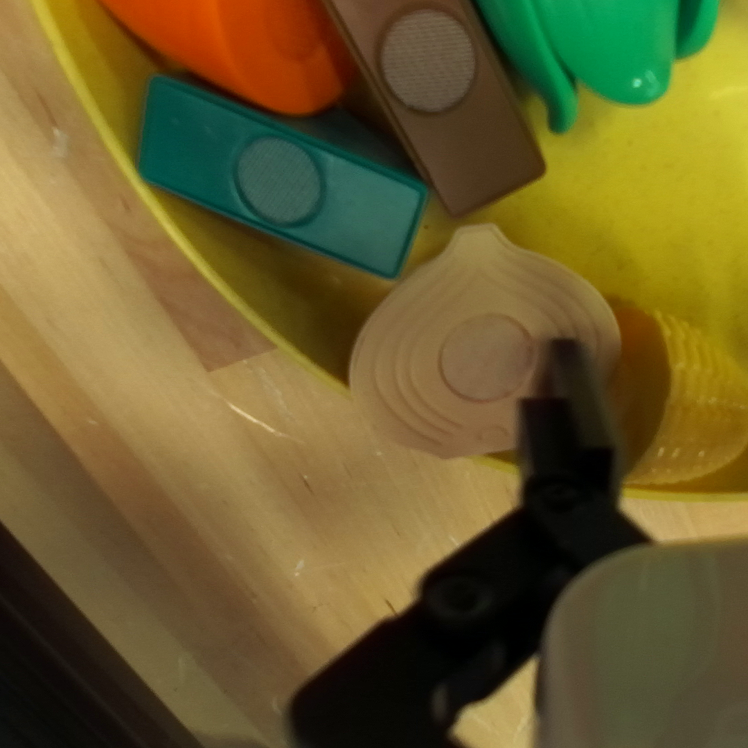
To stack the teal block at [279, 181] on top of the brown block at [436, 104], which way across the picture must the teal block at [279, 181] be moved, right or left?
Right
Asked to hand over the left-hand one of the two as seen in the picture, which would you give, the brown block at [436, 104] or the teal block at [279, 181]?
The teal block
